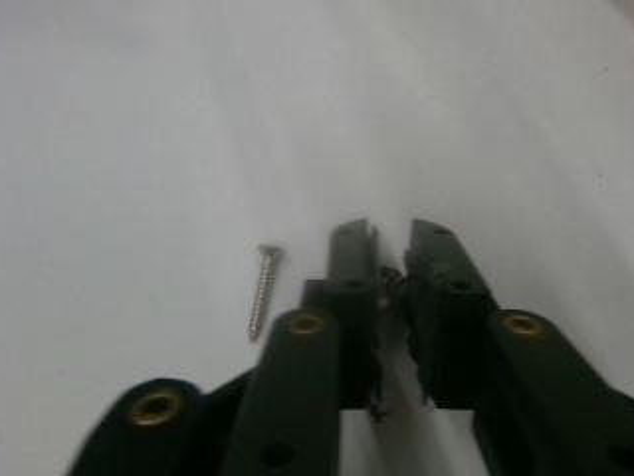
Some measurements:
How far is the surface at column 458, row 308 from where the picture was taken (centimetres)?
7.1 cm, roughly.

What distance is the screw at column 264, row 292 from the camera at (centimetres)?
The screw at column 264, row 292 sits about 11.3 cm away.

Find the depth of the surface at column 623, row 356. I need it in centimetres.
Around 10.0 cm.

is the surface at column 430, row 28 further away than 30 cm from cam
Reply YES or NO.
NO

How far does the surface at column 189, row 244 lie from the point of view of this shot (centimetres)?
That's 12.1 cm.

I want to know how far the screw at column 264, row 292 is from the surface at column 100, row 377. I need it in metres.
Looks like 0.044 m.

